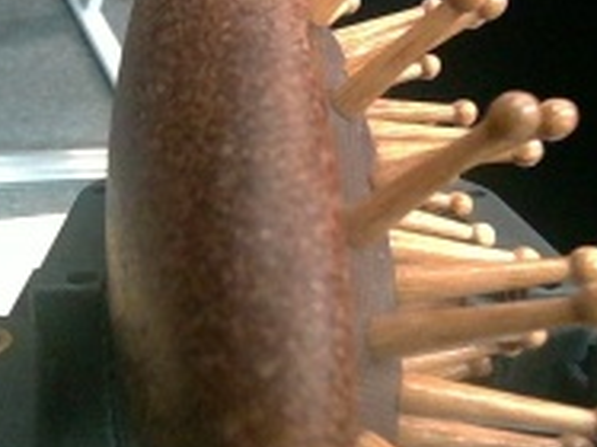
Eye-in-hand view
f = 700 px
| the point at <215, 174> distance from viewpoint | 0.063 m |
| range the point at <566, 356> to the point at <55, 17> | 1.759 m |
| the point at <97, 52> depth | 1.590 m |
| range to the point at <311, 164> | 0.064 m |
| the point at <438, 295> to the point at <97, 52> straight line | 1.638 m |
| distance camera to the point at <55, 17> | 1.640 m |
| distance from camera to the point at <438, 295> | 0.084 m |
| the point at <518, 416> depth | 0.077 m |
